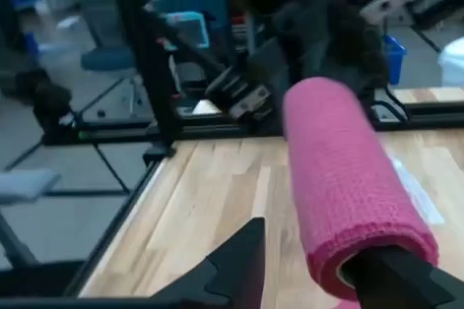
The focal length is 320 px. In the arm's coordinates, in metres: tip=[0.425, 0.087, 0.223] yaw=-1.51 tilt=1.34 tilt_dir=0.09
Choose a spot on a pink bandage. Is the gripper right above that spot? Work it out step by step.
Pink bandage: at (352, 187)
Where the gripper would land: (311, 231)
Offset right in the image ≈ 0.014 m
Offset up in the image ≈ -0.003 m
Image right, in the arm's axes = (cos(yaw), sin(yaw)) = (cos(-1.51), sin(-1.51)) = (0.061, -0.998)
Image up, in the arm's axes = (-sin(yaw), cos(yaw)) = (0.998, 0.061)
Move = offset right × image right + offset up × image up = 0.014 × (0.061, -0.998) + (-0.003) × (0.998, 0.061) = (-0.002, -0.014) m
Target = tip + move = (0.425, 0.087) + (-0.002, -0.014) = (0.423, 0.073) m
Distance to move = √((-0.002)² + (-0.014)²) = 0.014 m
Lined up (within 0.02 m)? 0.014 < 0.02, so yes
